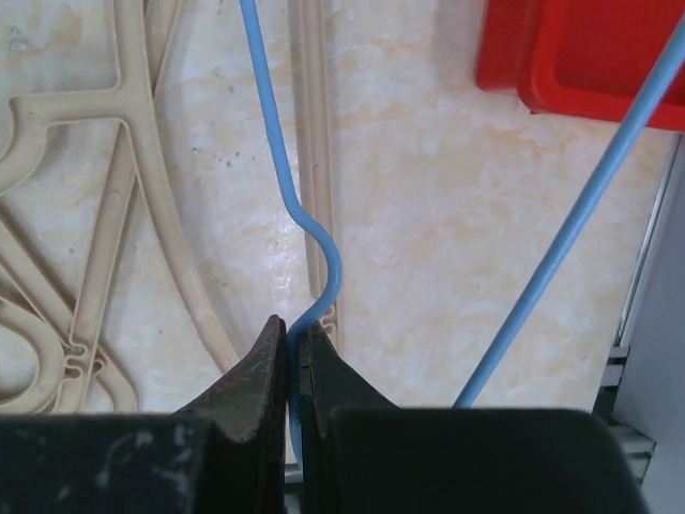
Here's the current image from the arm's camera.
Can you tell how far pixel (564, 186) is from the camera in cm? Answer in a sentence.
The camera is 35.6 cm from pixel (564, 186).
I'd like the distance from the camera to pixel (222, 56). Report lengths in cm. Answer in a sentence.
It's 25.8 cm away.
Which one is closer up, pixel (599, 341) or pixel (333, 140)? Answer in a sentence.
That would be pixel (333, 140).
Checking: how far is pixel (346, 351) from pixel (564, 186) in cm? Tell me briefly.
roughly 20.4 cm
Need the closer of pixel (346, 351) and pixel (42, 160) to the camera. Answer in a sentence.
It looks like pixel (42, 160) is nearer.
